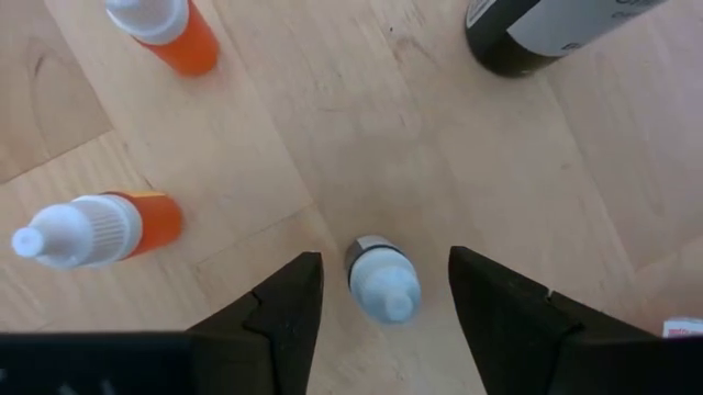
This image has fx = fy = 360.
Q1. Suppose the dark bottle seen at (523,32) and the white bottle seen at (385,284) swapped spots. In the image, which side of the white bottle seen at (385,284) would the dark bottle seen at (523,32) then be on: right or left?
Options: right | left
A1. left

Q2. To widen the gap between the white bottle seen at (385,284) and the dark bottle seen at (523,32), which way in the picture should the white bottle seen at (385,284) be slid, left or right?
Options: right | left
A2. left

